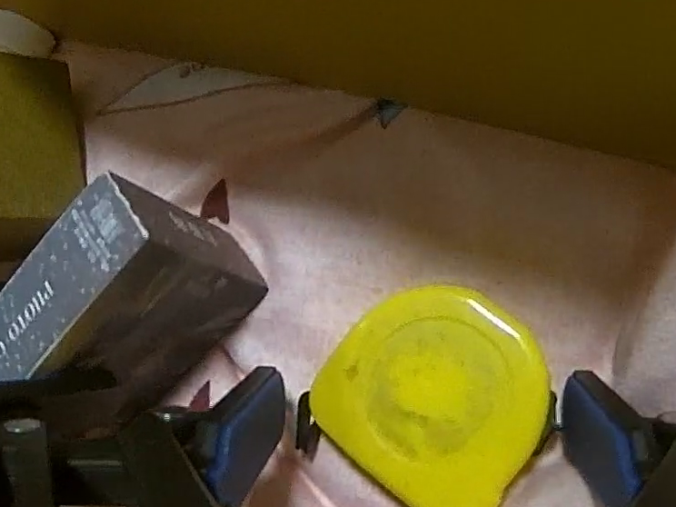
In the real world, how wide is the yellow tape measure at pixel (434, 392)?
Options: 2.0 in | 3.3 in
2.0 in
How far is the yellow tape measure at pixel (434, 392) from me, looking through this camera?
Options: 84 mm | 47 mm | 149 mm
149 mm
